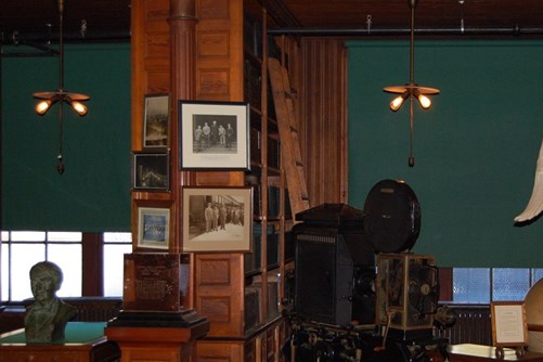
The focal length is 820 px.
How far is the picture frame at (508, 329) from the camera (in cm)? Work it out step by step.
Opposite edges: (499, 301), (502, 358)
Actual size ≈ 42.0 cm
Size in pixels = sqrt((502 - 499)^2 + (358 - 301)^2) = 57 px
Distance from the camera = focal length * actual size / size in pixels = 820 * 42.0 / 57 = 604.2 cm
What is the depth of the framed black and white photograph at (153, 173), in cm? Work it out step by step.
Opposite edges: (131, 171), (169, 171)
Actual size ≈ 26.7 cm
Size in pixels = 169 - 131 = 38 px
Distance from the camera = focal length * actual size / size in pixels = 820 * 26.7 / 38 = 576.2 cm
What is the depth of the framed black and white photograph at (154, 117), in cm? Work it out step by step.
Opposite edges: (156, 93), (155, 148)
Actual size ≈ 38.2 cm
Size in pixels = sqrt((156 - 155)^2 + (148 - 93)^2) = 55 px
Distance from the camera = focal length * actual size / size in pixels = 820 * 38.2 / 55 = 569.5 cm
